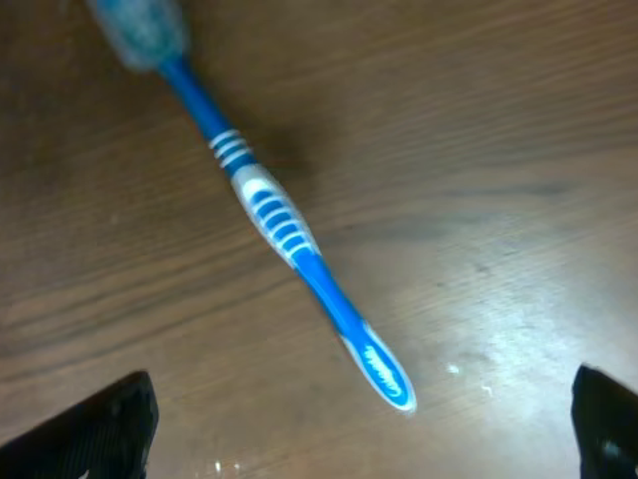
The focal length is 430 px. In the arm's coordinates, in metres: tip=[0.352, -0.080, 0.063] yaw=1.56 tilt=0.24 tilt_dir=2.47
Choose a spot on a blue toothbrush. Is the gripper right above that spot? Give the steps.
Blue toothbrush: at (141, 21)
Spot straight below the gripper: (323, 295)
Gap right in the picture: about -0.051 m
Gap up in the picture: about 0.087 m
Picture right, in the arm's axes = (cos(yaw), sin(yaw)) = (cos(1.56), sin(1.56)) = (0.011, 1.000)
Picture up, in the arm's axes = (-sin(yaw), cos(yaw)) = (-1.000, 0.011)
Move = gap right * picture right + gap up * picture up = -0.051 * (0.011, 1.000) + 0.087 * (-1.000, 0.011) = (-0.088, -0.050) m
New position = tip + move = (0.352, -0.080) + (-0.088, -0.050) = (0.264, -0.130) m
Length of the move = sqrt((-0.088)^2 + (-0.050)^2) = 0.101 m
Lined up (within 0.02 m)? 0.101 >= 0.02, so no
